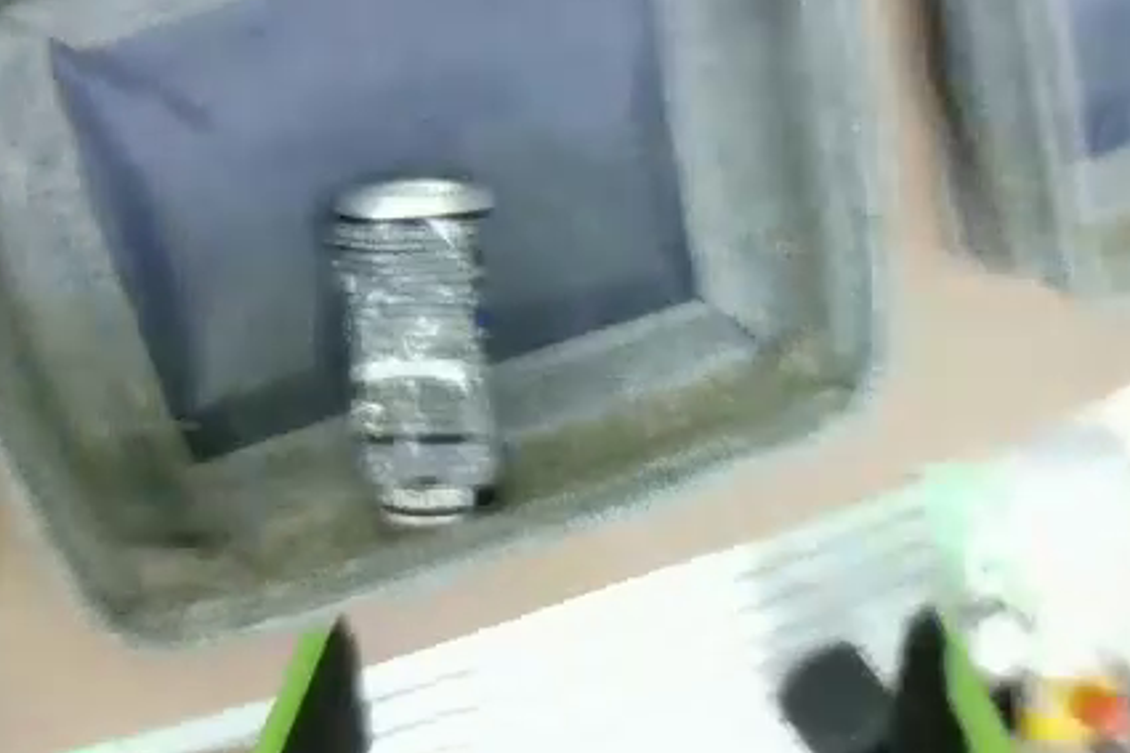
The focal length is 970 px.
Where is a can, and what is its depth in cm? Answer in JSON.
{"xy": [408, 238], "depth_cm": 29.1}
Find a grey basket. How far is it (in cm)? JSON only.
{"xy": [187, 544], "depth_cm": 34.2}
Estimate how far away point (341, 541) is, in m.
0.336
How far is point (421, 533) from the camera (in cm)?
32.9
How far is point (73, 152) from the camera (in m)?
0.288
